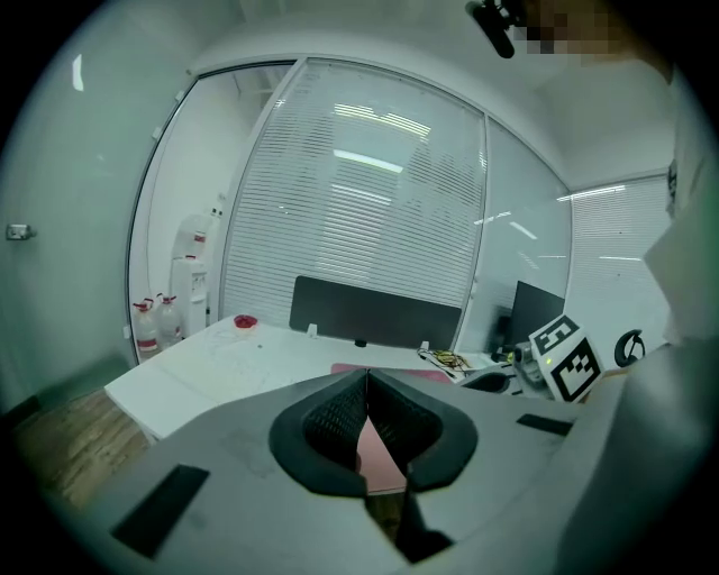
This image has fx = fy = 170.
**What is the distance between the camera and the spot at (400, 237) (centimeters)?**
The spot at (400, 237) sits about 72.6 cm away.

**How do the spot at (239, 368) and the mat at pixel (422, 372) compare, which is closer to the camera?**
That would be the spot at (239, 368).

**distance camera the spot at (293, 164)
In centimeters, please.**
Somewhere near 62.3 cm.

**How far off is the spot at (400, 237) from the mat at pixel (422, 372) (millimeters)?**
About 566 mm apart.

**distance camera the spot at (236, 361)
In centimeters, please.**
38.8 cm or so.

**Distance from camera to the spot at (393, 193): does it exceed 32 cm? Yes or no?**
yes

